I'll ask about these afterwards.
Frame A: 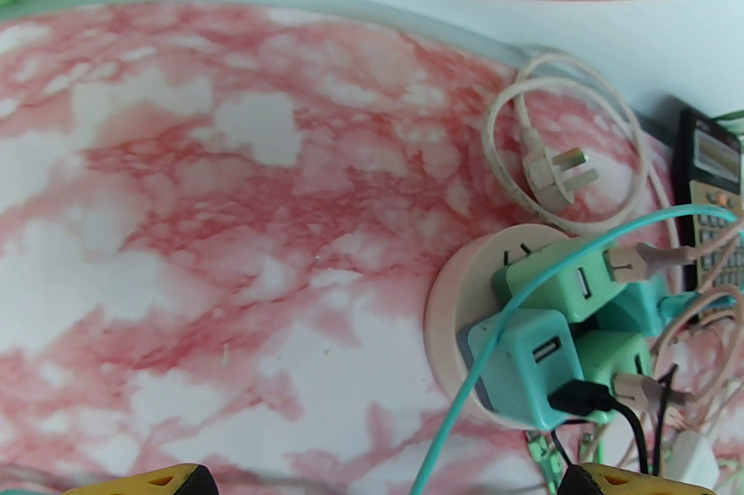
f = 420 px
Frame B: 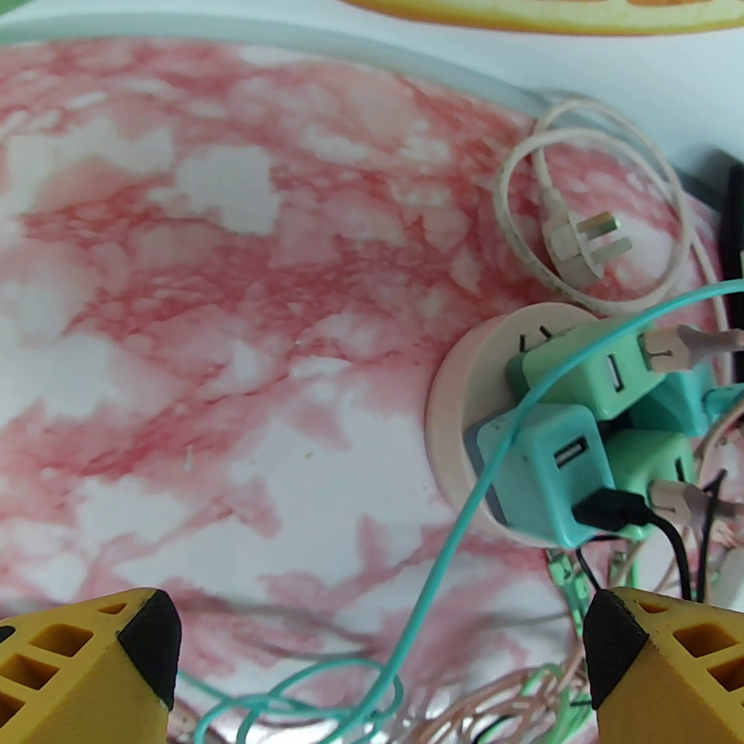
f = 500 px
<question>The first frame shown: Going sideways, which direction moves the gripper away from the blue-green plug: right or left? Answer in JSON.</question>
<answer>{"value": "left"}</answer>
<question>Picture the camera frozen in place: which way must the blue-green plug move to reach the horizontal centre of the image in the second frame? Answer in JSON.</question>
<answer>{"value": "left"}</answer>
